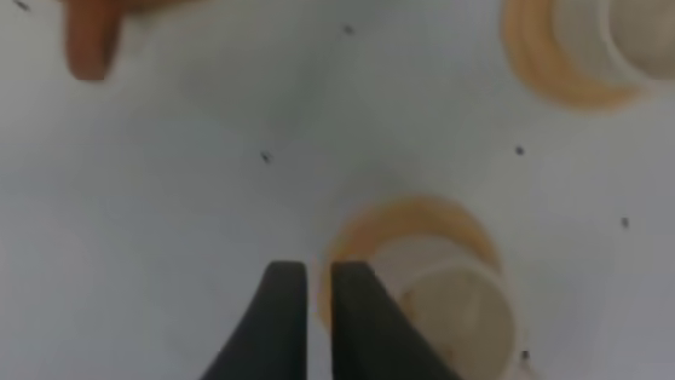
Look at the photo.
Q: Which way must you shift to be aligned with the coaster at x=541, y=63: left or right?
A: right
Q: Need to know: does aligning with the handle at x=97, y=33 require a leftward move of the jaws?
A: yep
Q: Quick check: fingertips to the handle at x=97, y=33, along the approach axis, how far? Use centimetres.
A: about 10.6 centimetres
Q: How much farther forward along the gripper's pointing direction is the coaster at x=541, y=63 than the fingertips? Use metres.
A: about 0.172 metres
